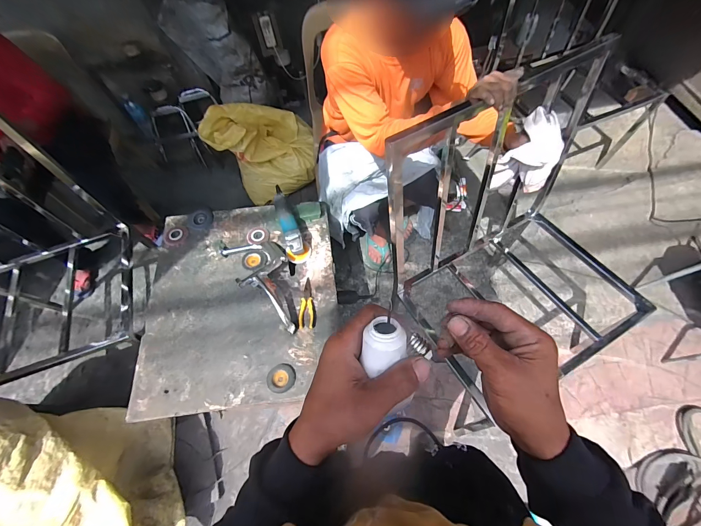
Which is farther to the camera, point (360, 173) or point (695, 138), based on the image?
point (695, 138)

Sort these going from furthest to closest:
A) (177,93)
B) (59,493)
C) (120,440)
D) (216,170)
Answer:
1. (216,170)
2. (177,93)
3. (120,440)
4. (59,493)

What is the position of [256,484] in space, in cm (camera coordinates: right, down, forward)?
(-7.9, 18.6, 25.9)

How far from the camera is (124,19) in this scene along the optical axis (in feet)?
4.027

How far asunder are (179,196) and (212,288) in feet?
2.959

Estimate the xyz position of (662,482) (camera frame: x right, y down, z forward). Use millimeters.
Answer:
(1164, 818, 1150)

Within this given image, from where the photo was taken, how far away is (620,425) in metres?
1.151

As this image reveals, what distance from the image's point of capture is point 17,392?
4.226 feet

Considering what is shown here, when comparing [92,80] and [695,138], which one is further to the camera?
[695,138]

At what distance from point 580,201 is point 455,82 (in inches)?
42.85

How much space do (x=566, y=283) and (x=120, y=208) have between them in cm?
204.0

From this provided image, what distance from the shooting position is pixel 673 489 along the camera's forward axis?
3.755ft

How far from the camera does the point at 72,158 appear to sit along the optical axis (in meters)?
1.116

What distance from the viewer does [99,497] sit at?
85.0 centimetres

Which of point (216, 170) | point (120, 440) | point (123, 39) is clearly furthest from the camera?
point (216, 170)

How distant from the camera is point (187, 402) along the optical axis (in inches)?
36.08

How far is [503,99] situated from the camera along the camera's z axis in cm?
61.8

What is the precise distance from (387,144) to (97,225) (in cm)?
153.1

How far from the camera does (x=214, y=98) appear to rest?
1574 millimetres

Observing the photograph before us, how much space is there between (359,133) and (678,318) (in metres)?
1.540

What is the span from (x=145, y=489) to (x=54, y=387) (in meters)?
0.746

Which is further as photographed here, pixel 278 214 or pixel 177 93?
pixel 177 93

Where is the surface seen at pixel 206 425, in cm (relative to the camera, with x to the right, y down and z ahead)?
(-56.4, 63.3, 120.4)
